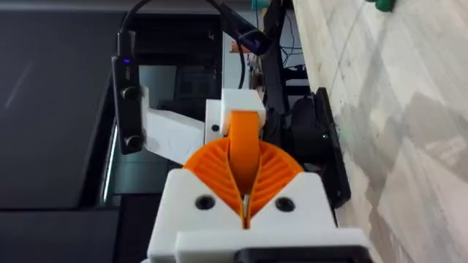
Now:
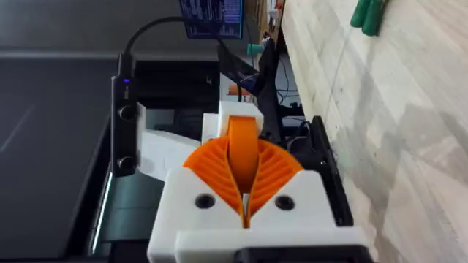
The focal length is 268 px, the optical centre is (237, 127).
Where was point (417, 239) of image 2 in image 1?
[410, 220]
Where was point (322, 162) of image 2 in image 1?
[324, 136]
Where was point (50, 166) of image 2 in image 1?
[56, 123]
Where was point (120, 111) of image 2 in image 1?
[123, 92]
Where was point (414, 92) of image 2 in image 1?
[424, 80]
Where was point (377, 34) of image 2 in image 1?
[392, 11]
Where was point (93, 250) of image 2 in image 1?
[104, 200]
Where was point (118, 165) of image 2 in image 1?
[125, 143]
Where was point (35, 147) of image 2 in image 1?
[39, 104]
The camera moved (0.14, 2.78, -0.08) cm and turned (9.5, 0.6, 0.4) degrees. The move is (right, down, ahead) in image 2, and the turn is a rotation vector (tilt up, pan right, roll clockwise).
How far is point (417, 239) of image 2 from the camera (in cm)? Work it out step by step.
In image 1: (410, 220)
Lens distortion: small
With the camera's turn undone = (410, 220) rotated by (-9.5, -0.6, -0.4) degrees = (420, 271)
Disparity in y = 271 - 239 = 32 px
Pixels from centre = 271 - 127 = 144 px
Depth = (focal length * move down - pixels from centre * move ahead) / disparity = (268 * 2.78 - 144 * (-0.08)) / 32 = (745.04 - (-11.52)) / 32 = 756.56 / 32 = 23.6 cm
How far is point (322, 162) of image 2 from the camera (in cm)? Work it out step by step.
In image 1: (324, 136)
Lens distortion: small
With the camera's turn undone = (324, 136) rotated by (-9.5, -0.6, -0.4) degrees = (323, 180)
Disparity in y = 180 - 162 = 18 px
Pixels from centre = 180 - 127 = 53 px
Depth = (focal length * move down - pixels from centre * move ahead) / disparity = (268 * 2.78 - 53 * (-0.08)) / 18 = (745.04 - (-4.24)) / 18 = 749.28 / 18 = 41.6 cm
